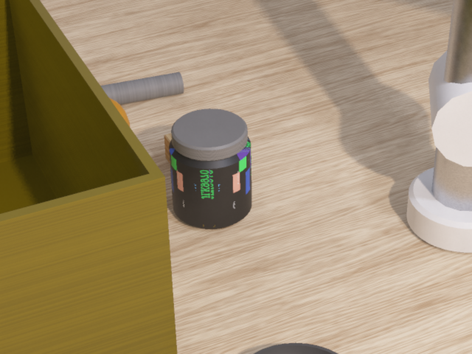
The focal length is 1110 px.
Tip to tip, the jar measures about 11 centimeters.
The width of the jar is 7 centimeters.
